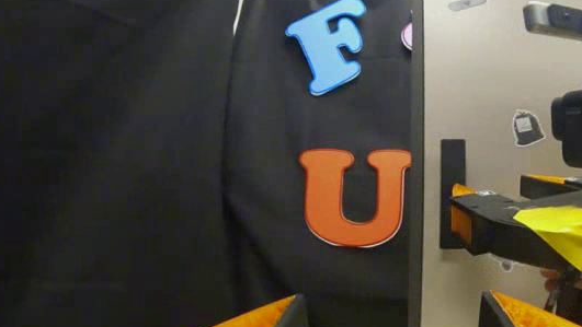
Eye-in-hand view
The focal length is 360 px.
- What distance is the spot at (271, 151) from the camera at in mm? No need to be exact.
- 974 mm
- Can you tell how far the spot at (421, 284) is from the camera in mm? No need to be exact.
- 395 mm
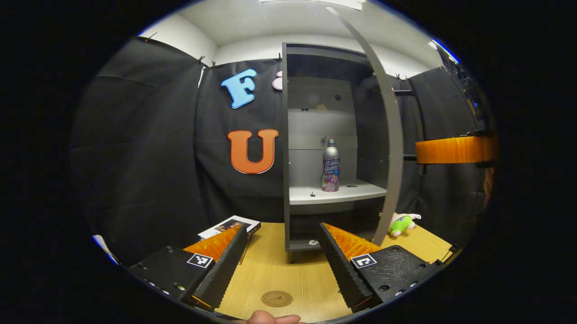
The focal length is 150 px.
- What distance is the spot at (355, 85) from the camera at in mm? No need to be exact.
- 575 mm
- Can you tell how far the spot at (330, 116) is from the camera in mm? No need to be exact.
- 645 mm
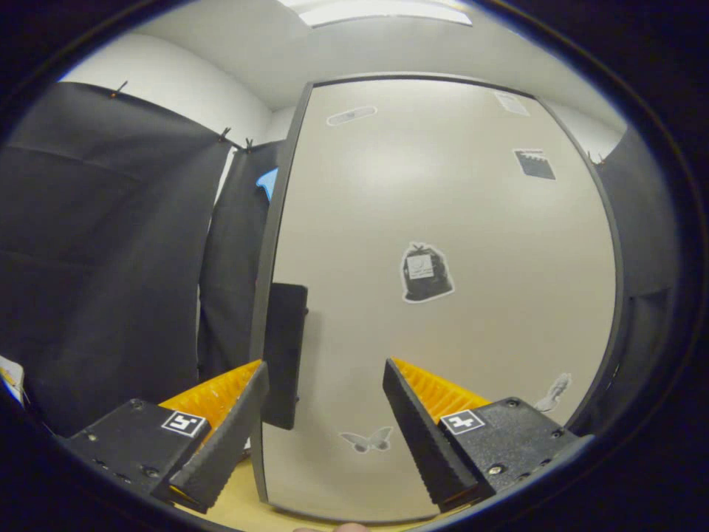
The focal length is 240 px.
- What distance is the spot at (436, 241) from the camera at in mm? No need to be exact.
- 188 mm
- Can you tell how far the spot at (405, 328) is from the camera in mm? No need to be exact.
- 182 mm
